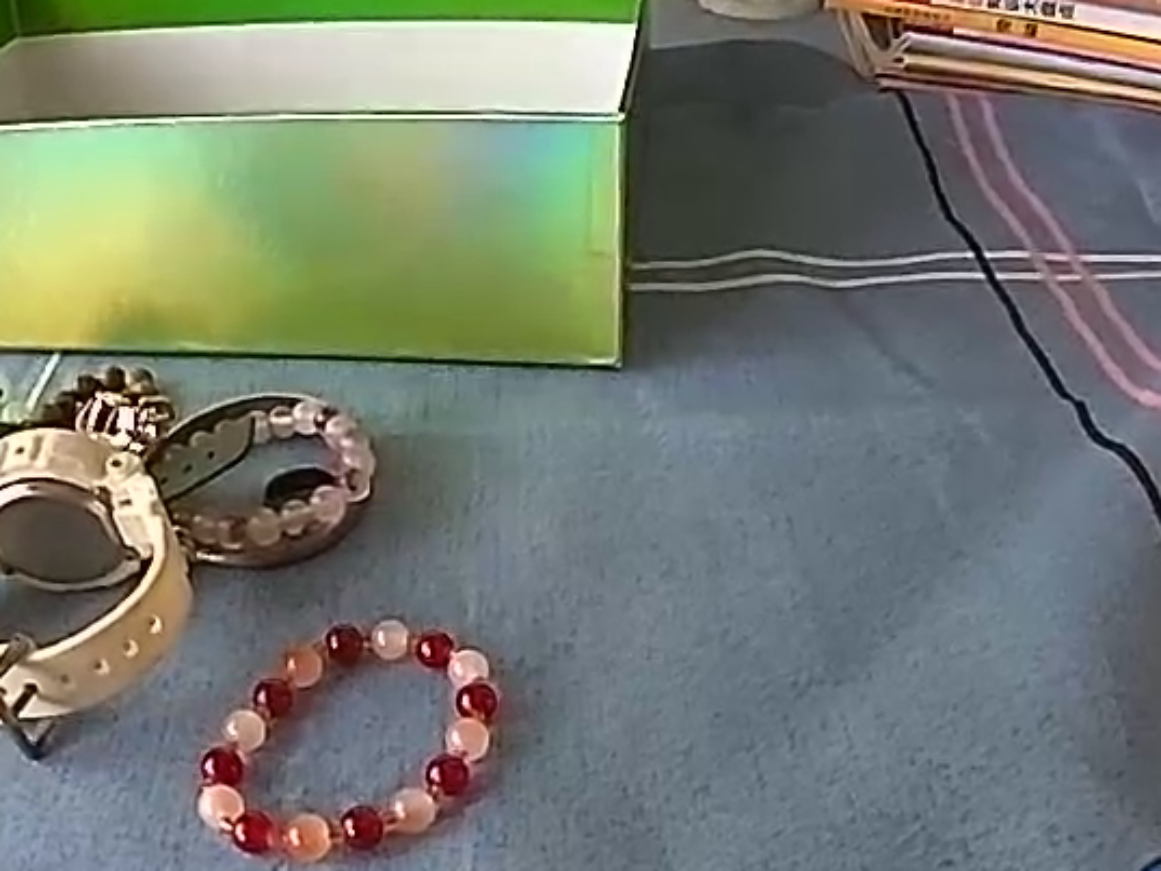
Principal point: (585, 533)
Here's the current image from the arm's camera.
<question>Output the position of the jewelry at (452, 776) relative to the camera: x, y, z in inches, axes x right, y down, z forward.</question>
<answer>(-0.9, 2.1, 9.5)</answer>
